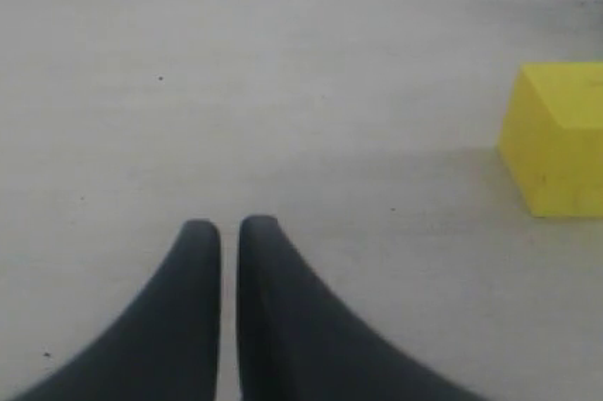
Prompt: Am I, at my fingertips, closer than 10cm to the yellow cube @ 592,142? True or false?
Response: False

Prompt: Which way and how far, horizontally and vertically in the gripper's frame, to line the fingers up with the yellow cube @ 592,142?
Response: 17.7cm to the right; 6.5cm down

